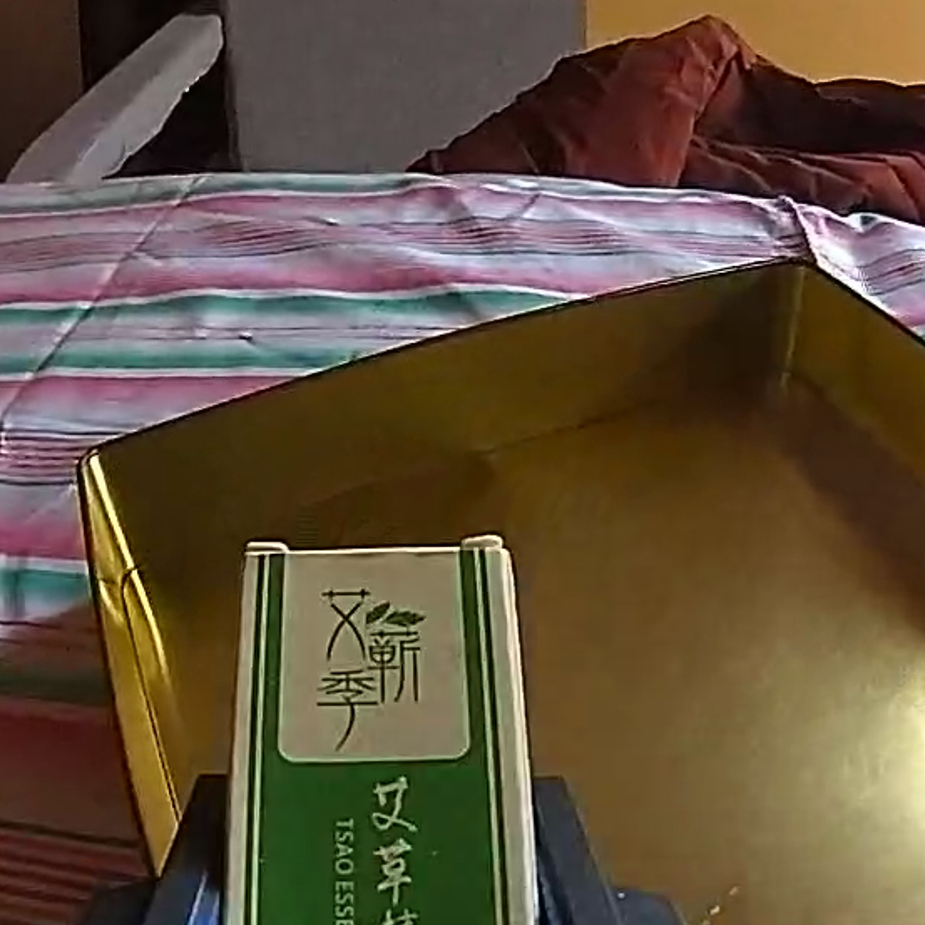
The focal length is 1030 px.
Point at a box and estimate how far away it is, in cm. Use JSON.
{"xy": [377, 877], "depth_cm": 9.7}
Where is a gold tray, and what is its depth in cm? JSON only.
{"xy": [748, 499], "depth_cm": 33.0}
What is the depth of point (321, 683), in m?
0.110
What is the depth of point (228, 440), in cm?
32.0
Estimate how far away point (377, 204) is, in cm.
52.7
